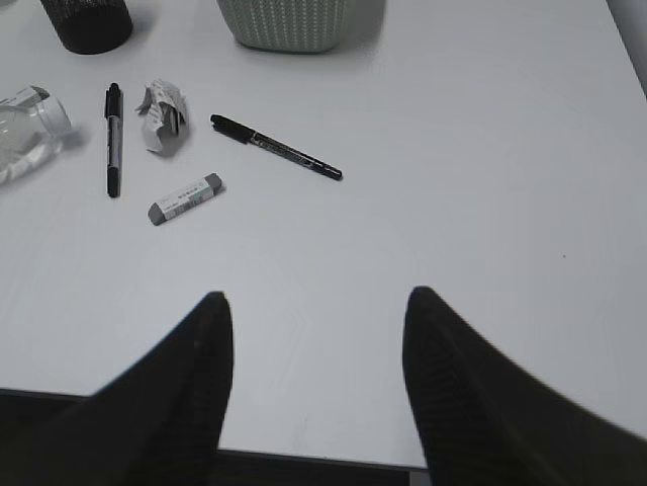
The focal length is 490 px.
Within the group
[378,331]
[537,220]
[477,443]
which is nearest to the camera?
[477,443]

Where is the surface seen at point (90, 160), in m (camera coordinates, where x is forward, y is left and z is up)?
(0.445, 0.209, 0.056)

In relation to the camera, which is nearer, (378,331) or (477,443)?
(477,443)

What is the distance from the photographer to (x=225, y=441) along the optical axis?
0.310m

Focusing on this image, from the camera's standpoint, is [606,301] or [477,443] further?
[606,301]

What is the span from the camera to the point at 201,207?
1.358 ft

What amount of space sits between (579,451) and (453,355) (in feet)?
0.093

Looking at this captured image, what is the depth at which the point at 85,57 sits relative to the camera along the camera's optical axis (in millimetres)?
527

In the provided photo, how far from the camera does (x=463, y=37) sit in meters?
0.537

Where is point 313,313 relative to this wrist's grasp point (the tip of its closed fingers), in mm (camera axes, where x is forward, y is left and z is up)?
(237, 7, -39)

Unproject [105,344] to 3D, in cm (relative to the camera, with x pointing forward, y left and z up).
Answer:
(34.7, 15.3, -8.4)

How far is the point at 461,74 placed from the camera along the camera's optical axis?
504 millimetres

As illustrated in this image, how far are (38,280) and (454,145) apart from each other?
359 mm

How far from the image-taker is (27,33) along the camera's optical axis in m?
0.550

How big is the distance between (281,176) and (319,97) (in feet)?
0.346

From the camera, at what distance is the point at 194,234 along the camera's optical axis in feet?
1.306

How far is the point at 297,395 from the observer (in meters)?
0.325

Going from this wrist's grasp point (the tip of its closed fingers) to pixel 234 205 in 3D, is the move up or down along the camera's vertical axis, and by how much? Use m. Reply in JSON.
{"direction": "up", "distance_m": 0.041}

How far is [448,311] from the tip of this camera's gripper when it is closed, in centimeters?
3.2

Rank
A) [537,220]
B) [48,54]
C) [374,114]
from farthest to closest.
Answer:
[48,54]
[374,114]
[537,220]

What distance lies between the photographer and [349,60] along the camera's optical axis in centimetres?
51.9

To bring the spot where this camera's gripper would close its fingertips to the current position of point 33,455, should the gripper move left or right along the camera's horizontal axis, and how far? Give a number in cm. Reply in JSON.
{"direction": "left", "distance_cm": 3.4}

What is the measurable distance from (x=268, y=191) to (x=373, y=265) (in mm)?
112

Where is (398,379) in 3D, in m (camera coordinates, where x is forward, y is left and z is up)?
(0.331, -0.049, -0.103)

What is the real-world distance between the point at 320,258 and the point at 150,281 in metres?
0.130

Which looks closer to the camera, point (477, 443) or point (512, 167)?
point (477, 443)

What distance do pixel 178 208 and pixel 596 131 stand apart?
378 millimetres
